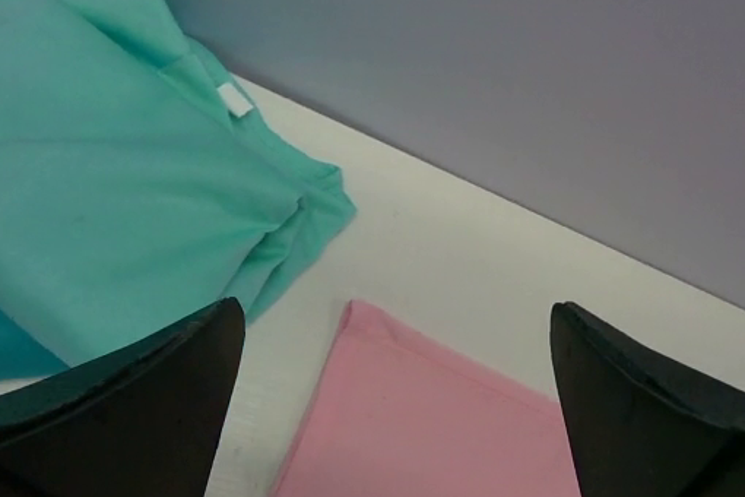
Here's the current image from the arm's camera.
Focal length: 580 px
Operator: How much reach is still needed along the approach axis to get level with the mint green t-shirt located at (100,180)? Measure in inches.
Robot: 5.3 in along the approach axis.
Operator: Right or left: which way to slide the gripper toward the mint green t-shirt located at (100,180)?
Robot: The mint green t-shirt located at (100,180)? left.
